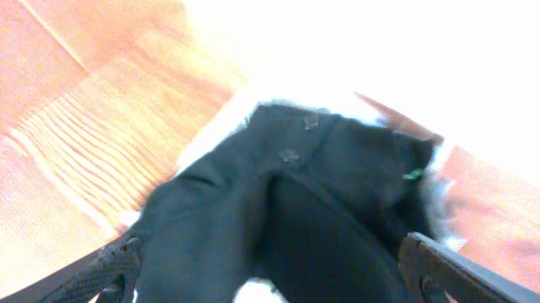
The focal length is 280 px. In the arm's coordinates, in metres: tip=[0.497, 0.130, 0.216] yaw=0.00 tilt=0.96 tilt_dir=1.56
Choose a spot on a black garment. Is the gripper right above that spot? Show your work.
Black garment: pixel (293, 209)
Where the gripper would land: (268, 269)
Error right in the image ≈ 0.015 m
Error up in the image ≈ 0.033 m
Image right, in the arm's axes = (cos(yaw), sin(yaw)) = (cos(0.00), sin(0.00)) = (1.000, 0.000)
Image up, in the arm's axes = (-sin(yaw), cos(yaw)) = (0.000, 1.000)
Move = error right × image right + error up × image up = 0.015 × (1.000, 0.000) + 0.033 × (0.000, 1.000) = (0.015, 0.033) m
New position = tip + move = (0.497, 0.130) + (0.015, 0.033) = (0.512, 0.163) m
Length of the move = √(0.015² + 0.033²) = 0.036 m
Lined up (within 0.02 m)? 0.036 ≥ 0.02, so no
